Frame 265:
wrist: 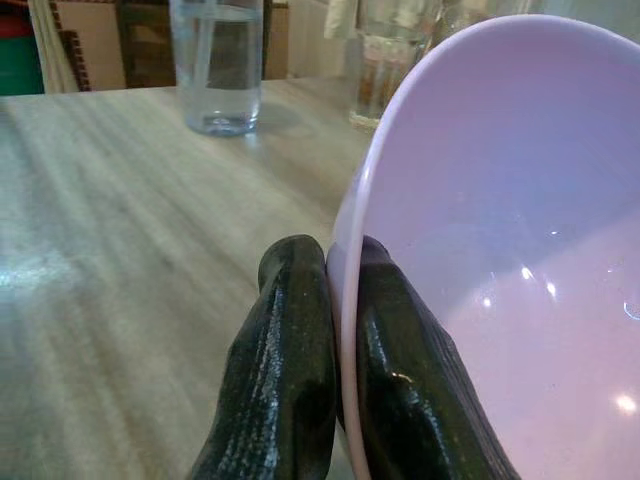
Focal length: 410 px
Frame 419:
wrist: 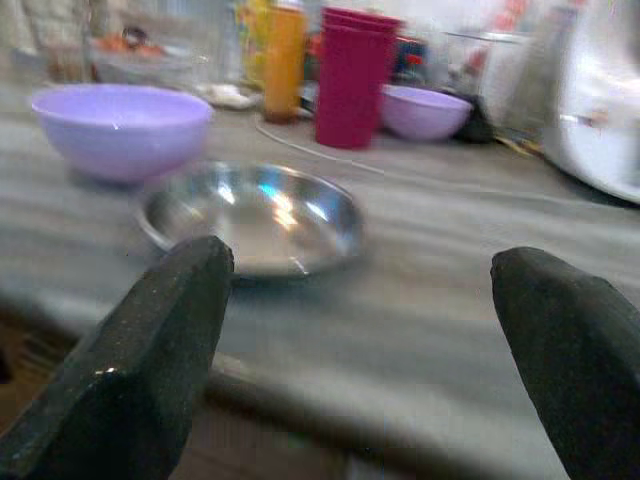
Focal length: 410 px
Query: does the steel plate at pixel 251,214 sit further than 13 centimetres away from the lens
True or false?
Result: True
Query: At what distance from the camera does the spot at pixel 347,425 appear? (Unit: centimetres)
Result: 17.9
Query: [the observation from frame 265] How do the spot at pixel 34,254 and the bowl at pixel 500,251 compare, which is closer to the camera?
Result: bowl at pixel 500,251
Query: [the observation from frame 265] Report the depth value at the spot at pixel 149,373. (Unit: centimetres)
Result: 18.5
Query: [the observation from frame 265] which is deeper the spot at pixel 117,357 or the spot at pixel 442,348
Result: spot at pixel 117,357
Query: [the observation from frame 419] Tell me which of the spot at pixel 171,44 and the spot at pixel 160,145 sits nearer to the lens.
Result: spot at pixel 160,145
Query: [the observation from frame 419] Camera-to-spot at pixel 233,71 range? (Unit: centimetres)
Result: 78.5
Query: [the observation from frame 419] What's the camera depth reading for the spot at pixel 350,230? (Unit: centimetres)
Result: 29.3
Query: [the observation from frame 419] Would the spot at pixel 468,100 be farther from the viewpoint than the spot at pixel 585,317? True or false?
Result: True
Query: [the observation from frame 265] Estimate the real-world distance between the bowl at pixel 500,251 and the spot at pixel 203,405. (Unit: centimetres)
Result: 13.8
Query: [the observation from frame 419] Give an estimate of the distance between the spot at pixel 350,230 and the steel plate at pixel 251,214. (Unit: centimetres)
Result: 7.5
